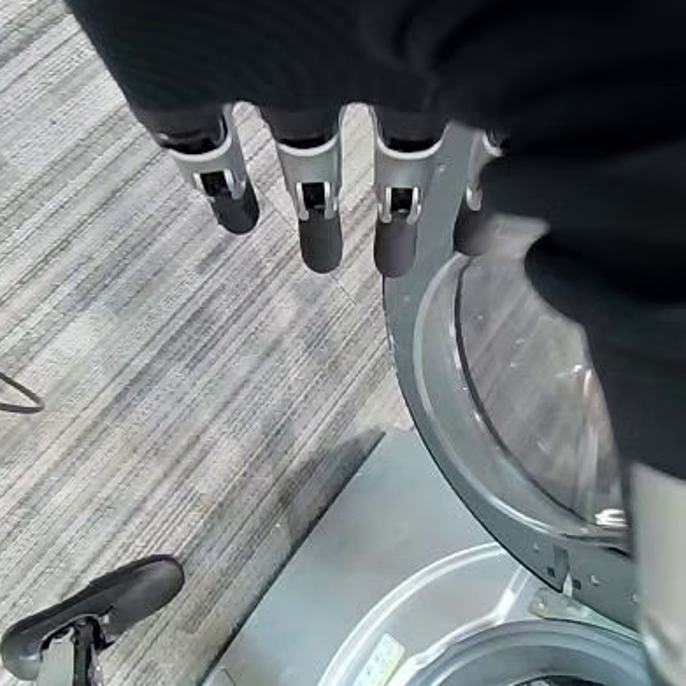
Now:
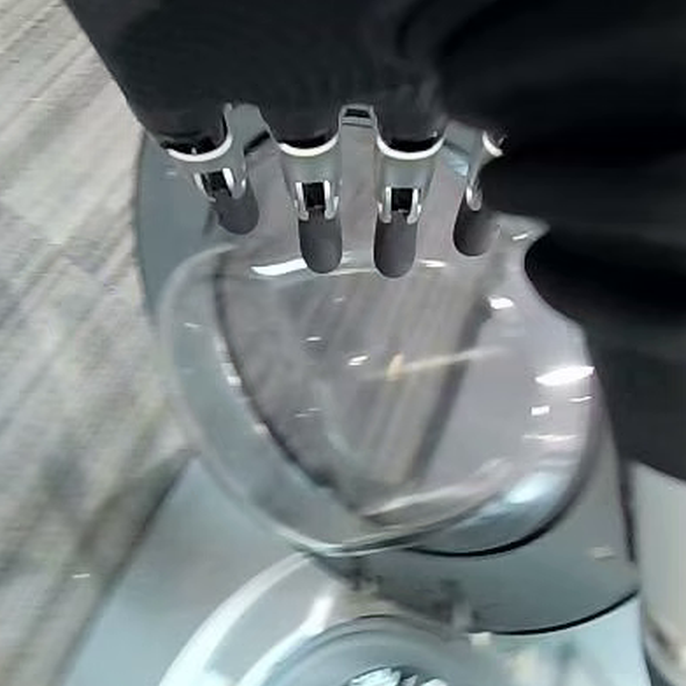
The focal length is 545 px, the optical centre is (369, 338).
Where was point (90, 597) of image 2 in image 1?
[285, 546]
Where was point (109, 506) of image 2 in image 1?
[307, 470]
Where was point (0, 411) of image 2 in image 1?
[241, 372]
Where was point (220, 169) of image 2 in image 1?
on the gripper
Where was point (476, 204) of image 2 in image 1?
on the gripper
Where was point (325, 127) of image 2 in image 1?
on the gripper
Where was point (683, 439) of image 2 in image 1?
on the gripper
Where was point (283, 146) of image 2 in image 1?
on the gripper
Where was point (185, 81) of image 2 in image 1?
on the gripper
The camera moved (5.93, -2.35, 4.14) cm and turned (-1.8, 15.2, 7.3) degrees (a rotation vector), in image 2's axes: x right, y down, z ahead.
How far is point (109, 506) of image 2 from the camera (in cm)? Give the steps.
Match in image 1: (307, 470)
Lens distortion: small
With the camera's turn undone = (307, 470) rotated by (1.8, -15.2, -7.3) degrees = (172, 477)
Disparity in x = 172 - 109 = 63 px
Pixels from centre = 172 - 369 = -197 px
Depth = (focal length * move right - pixels from centre * move ahead) / disparity = (545 * 5.93 - (-197) * 4.14) / 63 = (3231.85 - (-815.58)) / 63 = 4047.43 / 63 = 64.2 cm
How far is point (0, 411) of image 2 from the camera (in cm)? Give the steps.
Match in image 1: (241, 372)
Lens distortion: small
With the camera's turn undone = (241, 372) rotated by (1.8, -15.2, -7.3) degrees = (80, 385)
Disparity in x = 80 - 0 = 80 px
Pixels from centre = 80 - 369 = -289 px
Depth = (focal length * move right - pixels from centre * move ahead) / disparity = (545 * 5.93 - (-289) * 4.14) / 80 = (3231.85 - (-1196.46)) / 80 = 4428.31 / 80 = 55.4 cm
